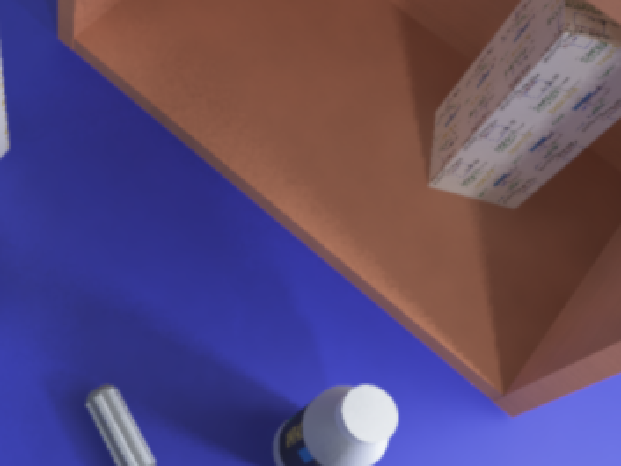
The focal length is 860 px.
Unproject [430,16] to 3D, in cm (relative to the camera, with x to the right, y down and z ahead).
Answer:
(9.6, -17.9, 71.9)

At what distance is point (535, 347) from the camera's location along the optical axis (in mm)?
637

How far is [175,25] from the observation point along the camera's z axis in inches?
26.22

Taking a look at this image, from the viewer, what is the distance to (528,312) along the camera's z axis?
64.7 centimetres

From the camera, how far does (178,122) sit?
632 millimetres

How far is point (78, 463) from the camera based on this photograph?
535 millimetres

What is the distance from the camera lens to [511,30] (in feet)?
1.899

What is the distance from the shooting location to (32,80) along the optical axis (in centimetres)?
63.2

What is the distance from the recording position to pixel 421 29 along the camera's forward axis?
728 mm

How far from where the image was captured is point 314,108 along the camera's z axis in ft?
2.195
